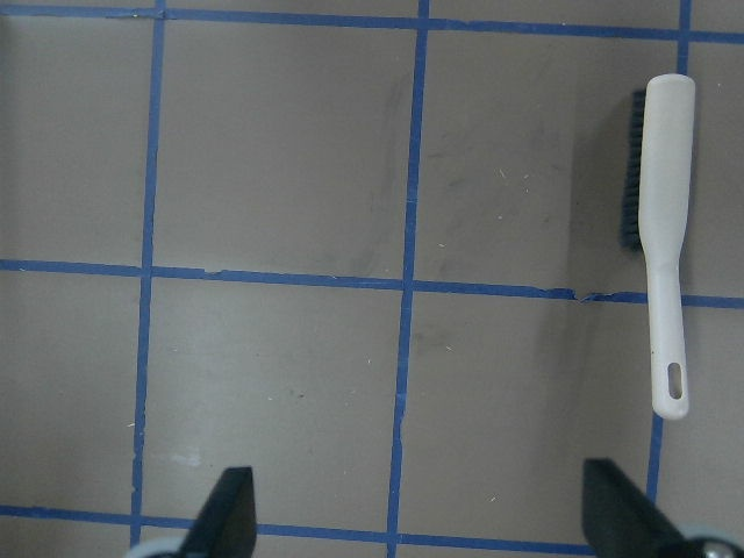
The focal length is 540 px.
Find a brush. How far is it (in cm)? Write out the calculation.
Location: (657, 183)
Edges: (653, 409), (659, 75)
Apparent size = √((659 - 653)² + (409 - 75)²) = 334 px
Physical size ≈ 26.6 cm
Distance from the camera = focal length · physical size / apparent size = 540 · 26.6 / 334 = 43.0 cm
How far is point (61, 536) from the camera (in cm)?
51.6
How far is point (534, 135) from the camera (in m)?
0.488
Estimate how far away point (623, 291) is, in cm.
49.1
